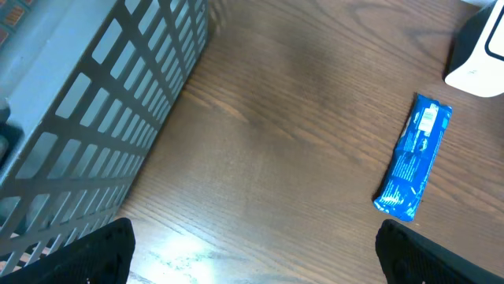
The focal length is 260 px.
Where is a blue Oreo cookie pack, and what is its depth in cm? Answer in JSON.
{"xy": [415, 152], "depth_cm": 37.1}
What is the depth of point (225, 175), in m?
0.370
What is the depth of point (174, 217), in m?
0.355
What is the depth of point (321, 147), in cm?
38.9
